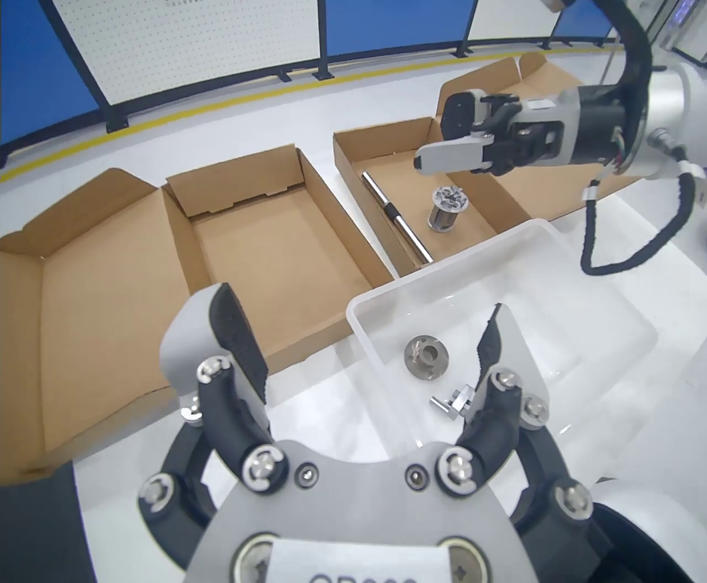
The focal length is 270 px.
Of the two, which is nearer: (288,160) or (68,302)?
(68,302)

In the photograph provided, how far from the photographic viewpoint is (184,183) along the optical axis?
377 mm

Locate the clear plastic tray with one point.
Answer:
(442, 266)

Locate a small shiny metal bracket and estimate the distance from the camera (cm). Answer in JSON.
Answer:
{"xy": [453, 401], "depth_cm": 30.5}

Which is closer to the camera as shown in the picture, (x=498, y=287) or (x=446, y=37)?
(x=498, y=287)

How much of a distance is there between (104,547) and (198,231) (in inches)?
15.55

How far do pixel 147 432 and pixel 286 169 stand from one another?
0.412 metres

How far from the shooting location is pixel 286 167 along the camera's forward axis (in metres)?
0.434

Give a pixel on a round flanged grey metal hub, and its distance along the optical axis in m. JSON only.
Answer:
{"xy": [425, 357], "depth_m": 0.331}

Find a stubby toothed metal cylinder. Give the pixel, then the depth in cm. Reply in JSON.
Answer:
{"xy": [446, 208], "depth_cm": 39.2}

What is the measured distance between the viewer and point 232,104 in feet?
4.790

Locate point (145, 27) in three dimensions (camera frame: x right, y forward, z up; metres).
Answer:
(-0.926, 1.067, 1.219)

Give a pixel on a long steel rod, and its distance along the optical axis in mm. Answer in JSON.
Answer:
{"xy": [395, 216], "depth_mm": 433}

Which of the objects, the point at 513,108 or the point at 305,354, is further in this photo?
the point at 305,354

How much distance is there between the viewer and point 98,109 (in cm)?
128.5

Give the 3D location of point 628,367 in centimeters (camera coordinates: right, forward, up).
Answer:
(29.8, 25.8, -7.7)

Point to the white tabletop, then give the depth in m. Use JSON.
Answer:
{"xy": [309, 396], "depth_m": 0.307}

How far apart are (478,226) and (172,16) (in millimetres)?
1679

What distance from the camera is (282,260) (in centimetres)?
39.2

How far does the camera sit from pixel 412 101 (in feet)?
5.100

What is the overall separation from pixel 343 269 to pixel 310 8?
179.4cm

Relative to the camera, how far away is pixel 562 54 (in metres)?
2.212

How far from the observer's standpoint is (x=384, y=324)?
35.4 cm
